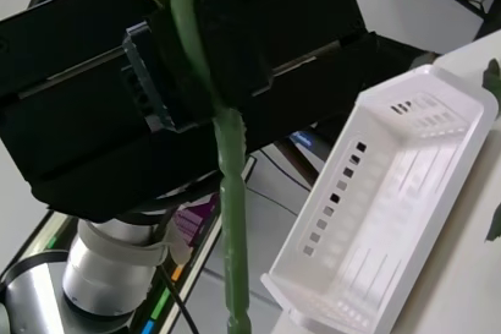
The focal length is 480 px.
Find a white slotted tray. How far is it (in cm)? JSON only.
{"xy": [402, 160], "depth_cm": 80.1}
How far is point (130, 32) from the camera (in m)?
0.084
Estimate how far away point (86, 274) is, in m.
0.362
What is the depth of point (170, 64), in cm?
8.5
